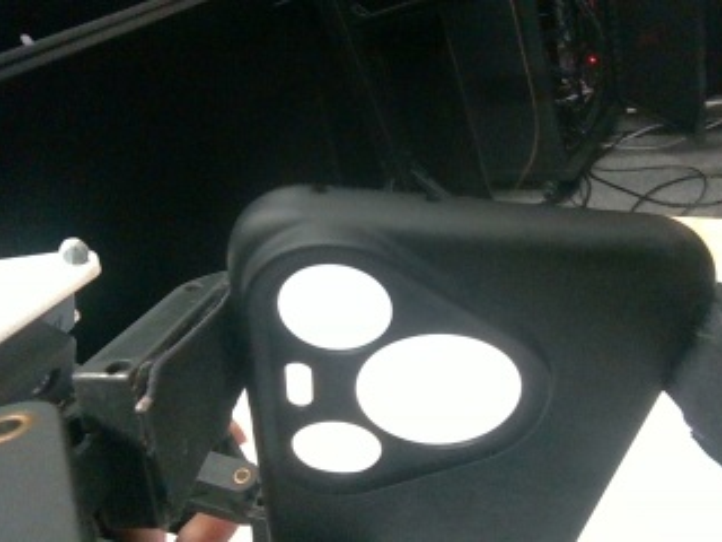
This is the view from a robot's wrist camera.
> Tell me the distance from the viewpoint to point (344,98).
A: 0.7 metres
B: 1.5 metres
B
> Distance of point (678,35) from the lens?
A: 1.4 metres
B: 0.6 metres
A
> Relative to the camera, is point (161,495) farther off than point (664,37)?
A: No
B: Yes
A
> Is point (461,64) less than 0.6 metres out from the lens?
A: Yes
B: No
B
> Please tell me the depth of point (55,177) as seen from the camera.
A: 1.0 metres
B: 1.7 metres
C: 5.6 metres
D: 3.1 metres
A
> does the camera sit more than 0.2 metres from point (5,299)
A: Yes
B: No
B
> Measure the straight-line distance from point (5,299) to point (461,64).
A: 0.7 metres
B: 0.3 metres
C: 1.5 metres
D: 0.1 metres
C
